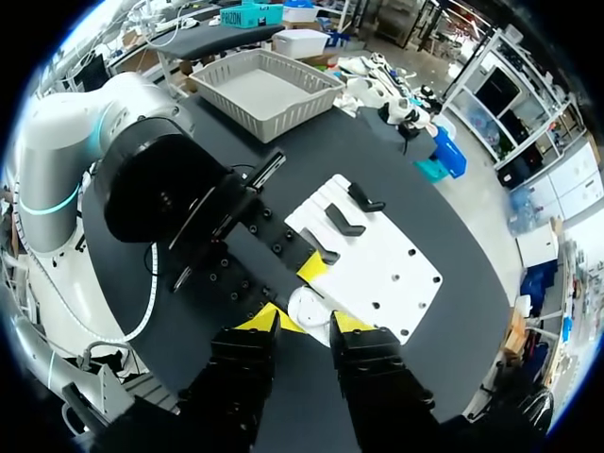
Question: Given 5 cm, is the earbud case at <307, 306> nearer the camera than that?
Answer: no

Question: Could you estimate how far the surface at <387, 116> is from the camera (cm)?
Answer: 61.3 cm

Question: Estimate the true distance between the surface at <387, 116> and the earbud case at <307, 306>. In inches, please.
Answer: 30.3 in

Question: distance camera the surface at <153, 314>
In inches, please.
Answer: 9.7 in

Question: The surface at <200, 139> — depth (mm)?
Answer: 356 mm

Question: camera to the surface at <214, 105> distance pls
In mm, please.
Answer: 386 mm

